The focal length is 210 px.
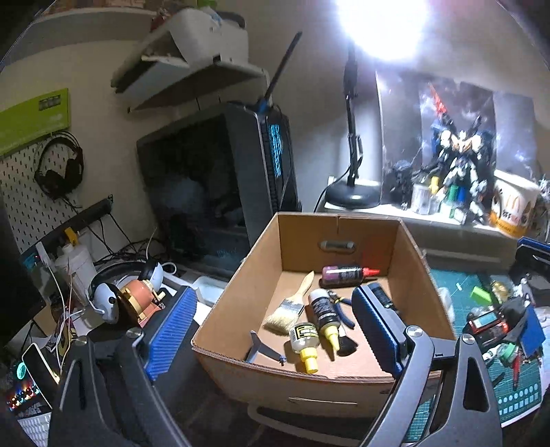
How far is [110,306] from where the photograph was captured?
34.6 cm

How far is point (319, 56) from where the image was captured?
0.466m

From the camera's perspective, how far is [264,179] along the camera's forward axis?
459mm

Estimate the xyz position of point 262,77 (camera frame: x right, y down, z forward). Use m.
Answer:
(-0.035, -0.462, 0.518)

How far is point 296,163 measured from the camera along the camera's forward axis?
659 millimetres

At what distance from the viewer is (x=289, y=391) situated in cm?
16.6

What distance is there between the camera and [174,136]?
0.493 metres

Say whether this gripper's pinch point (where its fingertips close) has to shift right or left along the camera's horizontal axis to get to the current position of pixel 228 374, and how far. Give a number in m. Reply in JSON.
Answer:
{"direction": "left", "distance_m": 0.046}

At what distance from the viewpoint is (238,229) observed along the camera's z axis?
57.1cm

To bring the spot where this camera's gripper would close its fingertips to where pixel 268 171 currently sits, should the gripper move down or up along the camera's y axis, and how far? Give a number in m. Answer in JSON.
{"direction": "up", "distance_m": 0.166}

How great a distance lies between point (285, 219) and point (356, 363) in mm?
321

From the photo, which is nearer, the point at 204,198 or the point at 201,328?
the point at 201,328

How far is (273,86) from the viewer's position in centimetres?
40.3

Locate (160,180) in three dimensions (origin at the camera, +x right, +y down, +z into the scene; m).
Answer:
(-0.369, -0.163, 0.604)

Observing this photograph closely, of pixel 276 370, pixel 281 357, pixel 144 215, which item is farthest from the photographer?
pixel 144 215

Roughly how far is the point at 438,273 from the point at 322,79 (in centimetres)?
63.4

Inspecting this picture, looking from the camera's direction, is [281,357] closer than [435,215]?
Yes

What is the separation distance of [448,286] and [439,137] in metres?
0.377

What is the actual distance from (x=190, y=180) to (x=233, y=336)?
1.445 feet

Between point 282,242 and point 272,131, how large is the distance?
255mm

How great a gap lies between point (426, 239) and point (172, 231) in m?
0.840

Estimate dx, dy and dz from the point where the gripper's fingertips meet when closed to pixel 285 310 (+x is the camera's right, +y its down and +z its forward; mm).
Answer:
(21, 114, 249)

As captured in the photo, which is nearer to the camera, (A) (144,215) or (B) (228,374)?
(B) (228,374)

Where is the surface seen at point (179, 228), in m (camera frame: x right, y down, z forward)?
(-0.328, -0.006, 0.687)

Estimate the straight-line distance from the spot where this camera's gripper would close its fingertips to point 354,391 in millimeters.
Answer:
131

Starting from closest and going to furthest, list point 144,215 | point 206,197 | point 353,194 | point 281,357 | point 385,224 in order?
point 281,357 < point 385,224 < point 353,194 < point 206,197 < point 144,215

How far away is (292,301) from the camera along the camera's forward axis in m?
0.404
